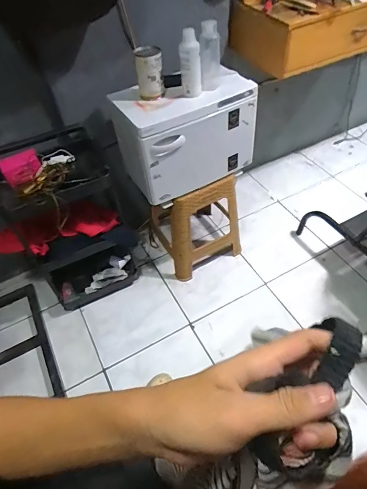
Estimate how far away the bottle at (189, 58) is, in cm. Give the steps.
Edges: (188, 27), (192, 97)
Real span ≈ 22.5 cm
Span in pixels = √((192 - 188)² + (97 - 27)²) = 70 px
Focal length ≈ 340 px
Depth = focal length · real span / span in pixels = 340 · 22.5 / 70 = 109.3 cm
